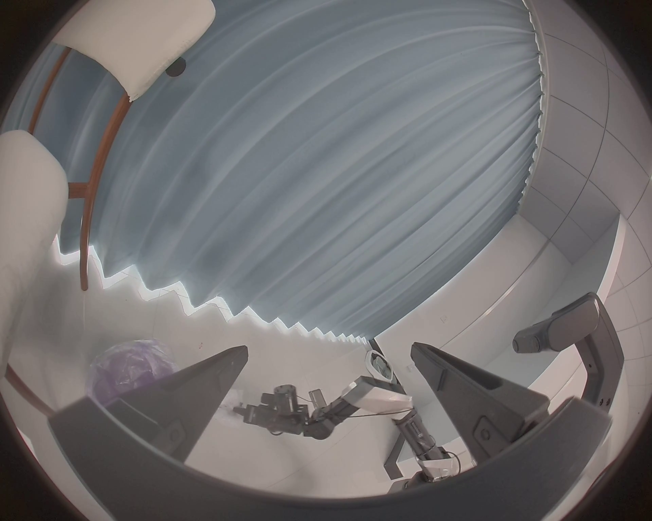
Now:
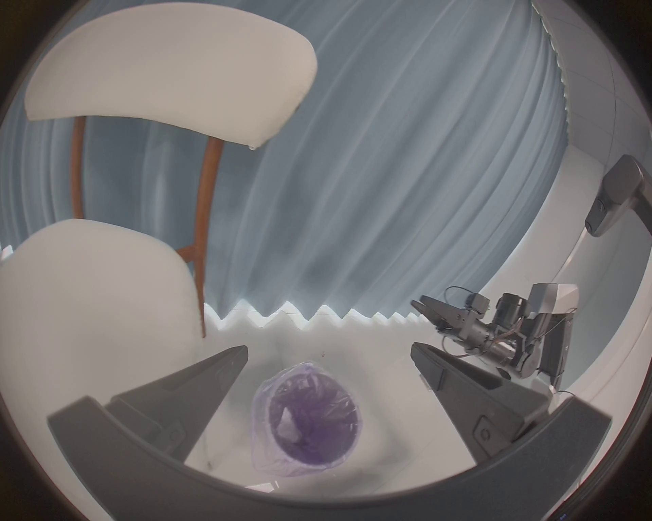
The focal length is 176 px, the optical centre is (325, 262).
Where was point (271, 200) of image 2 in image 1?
[173, 165]
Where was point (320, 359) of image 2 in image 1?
[197, 349]
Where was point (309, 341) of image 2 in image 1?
[191, 329]
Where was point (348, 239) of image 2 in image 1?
[246, 229]
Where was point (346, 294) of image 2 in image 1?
[243, 290]
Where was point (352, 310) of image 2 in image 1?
[249, 309]
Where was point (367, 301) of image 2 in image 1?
[266, 303]
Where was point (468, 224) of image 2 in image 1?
[384, 251]
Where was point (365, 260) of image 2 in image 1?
[266, 258]
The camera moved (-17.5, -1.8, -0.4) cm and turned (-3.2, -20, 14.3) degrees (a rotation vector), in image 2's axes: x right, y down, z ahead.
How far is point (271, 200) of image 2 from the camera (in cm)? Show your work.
In image 1: (173, 165)
Lens distortion: too large to triangulate
Depth by eye: about 46.8 cm
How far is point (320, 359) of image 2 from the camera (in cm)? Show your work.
In image 1: (197, 349)
Lens distortion: too large to triangulate
Depth by eye: about 72.4 cm
